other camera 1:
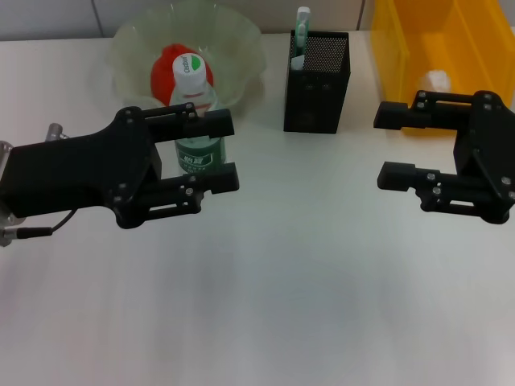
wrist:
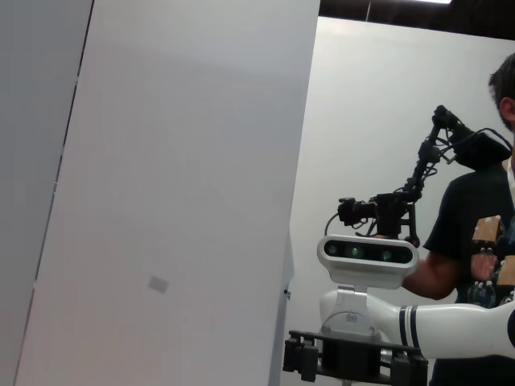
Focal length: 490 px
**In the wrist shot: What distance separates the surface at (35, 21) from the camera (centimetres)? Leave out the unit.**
72.6

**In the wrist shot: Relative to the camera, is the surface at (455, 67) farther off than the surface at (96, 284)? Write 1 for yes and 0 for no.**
1

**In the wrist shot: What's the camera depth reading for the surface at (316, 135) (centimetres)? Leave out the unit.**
243.5

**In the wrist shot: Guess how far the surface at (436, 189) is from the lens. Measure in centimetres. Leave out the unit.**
239.5

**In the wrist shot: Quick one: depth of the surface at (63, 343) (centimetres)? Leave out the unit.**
81.2

